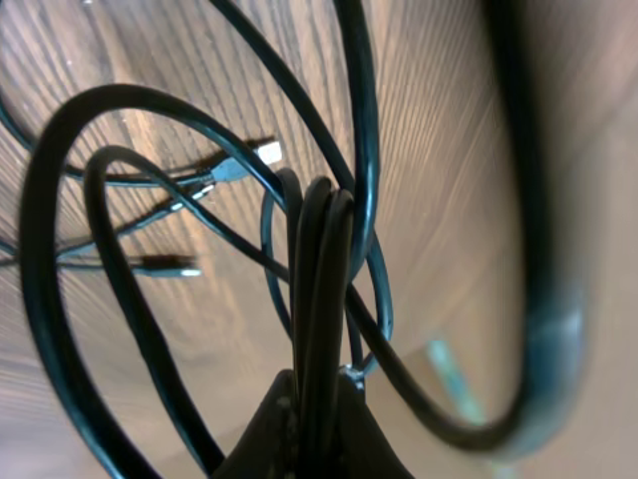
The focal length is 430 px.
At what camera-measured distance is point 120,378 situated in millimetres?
442

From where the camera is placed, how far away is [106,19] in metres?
0.160

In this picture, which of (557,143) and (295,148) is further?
(557,143)

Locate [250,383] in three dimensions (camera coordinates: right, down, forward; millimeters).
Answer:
(-104, 220, 658)

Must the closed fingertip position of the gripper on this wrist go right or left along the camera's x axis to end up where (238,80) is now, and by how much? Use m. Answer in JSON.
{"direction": "left", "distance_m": 0.038}

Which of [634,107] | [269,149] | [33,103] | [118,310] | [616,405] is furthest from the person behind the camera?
[616,405]

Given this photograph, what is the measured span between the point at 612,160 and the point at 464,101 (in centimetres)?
22.4

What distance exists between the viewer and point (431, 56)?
242 millimetres

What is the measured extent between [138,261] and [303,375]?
0.804 ft

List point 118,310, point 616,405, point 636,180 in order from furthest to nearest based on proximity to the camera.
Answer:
point 616,405, point 636,180, point 118,310

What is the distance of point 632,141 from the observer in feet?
1.263

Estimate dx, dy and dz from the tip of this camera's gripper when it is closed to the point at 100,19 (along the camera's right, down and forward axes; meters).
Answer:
(-0.081, -0.115, 0.064)

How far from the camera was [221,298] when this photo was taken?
0.385m

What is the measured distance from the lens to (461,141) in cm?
32.8

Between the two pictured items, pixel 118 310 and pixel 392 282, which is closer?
pixel 118 310

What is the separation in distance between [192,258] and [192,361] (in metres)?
0.217

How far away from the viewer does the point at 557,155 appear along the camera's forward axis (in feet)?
1.385

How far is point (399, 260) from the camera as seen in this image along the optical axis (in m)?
0.484

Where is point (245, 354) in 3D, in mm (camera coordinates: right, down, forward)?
(-92, 143, 537)

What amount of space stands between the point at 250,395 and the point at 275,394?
69.0 cm

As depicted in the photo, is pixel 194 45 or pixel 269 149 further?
pixel 269 149

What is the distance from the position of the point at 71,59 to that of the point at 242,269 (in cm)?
21.4

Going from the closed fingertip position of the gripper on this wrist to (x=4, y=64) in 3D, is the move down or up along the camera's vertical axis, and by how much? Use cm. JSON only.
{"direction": "up", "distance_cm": 9.8}

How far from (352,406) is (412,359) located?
1004 mm

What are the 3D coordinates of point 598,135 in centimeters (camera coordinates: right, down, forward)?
(27.1, -10.1, 41.2)

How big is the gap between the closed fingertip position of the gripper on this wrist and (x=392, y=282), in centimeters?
45.4

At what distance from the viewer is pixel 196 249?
306mm
